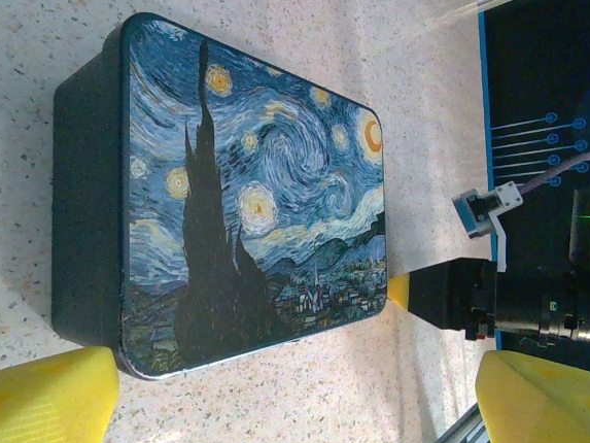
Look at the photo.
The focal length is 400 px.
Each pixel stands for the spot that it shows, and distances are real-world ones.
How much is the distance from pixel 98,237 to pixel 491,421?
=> The estimated distance from pixel 491,421 to pixel 98,237 is 13.0 cm.
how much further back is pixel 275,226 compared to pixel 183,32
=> The range offset of pixel 275,226 beyond pixel 183,32 is 3.2 cm.
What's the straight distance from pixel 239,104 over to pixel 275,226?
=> From pixel 239,104 to pixel 275,226 it is 5.5 cm.
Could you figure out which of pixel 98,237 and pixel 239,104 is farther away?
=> Out of pixel 98,237 and pixel 239,104, the one further from the camera is pixel 239,104.
